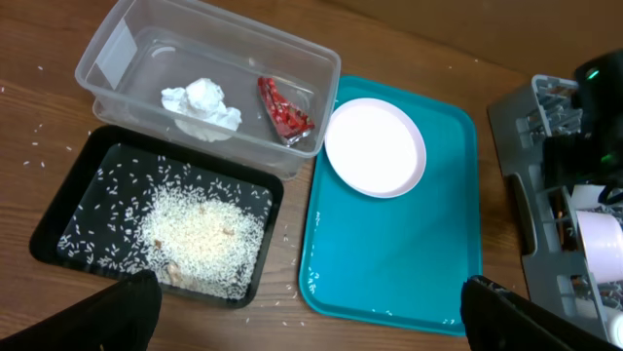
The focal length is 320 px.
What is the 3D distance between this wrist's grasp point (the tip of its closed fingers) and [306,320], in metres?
0.386

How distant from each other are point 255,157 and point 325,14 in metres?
0.368

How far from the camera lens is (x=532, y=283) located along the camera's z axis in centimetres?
51.7

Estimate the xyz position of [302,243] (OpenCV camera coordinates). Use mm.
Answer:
(-15, 100, 476)

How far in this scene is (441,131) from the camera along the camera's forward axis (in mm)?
611

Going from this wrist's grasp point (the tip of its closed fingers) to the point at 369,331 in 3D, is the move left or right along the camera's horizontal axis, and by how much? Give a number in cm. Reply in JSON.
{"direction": "right", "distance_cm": 8.4}

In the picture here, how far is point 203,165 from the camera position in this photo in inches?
18.50

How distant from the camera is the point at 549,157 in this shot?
0.424 metres

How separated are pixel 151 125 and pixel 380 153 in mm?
364

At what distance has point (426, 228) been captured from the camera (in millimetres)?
534

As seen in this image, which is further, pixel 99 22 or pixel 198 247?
pixel 99 22

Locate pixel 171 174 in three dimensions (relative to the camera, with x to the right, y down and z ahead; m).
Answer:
(-0.205, -0.003, 0.459)

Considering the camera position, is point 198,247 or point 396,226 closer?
point 198,247

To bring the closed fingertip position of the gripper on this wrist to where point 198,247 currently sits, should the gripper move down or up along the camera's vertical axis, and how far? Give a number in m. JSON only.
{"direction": "down", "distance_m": 0.063}

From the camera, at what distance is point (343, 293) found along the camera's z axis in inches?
18.30

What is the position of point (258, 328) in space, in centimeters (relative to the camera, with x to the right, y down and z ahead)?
(-7.3, 20.4, 42.4)

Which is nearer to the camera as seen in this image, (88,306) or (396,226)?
(88,306)

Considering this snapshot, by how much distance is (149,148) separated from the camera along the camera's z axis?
45.7 centimetres

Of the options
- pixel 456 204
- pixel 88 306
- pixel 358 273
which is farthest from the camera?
pixel 456 204

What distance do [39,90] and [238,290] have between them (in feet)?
1.321

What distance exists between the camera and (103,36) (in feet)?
1.302

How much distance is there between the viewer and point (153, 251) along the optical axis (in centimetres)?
41.9

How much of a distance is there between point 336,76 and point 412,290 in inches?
13.67

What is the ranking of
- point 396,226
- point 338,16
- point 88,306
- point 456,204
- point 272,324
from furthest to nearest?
point 338,16, point 456,204, point 396,226, point 272,324, point 88,306

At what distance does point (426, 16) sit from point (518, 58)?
0.789ft

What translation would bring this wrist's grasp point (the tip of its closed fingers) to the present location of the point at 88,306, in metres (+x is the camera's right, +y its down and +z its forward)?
(-0.048, -0.005, -0.027)

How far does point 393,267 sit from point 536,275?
0.794 feet
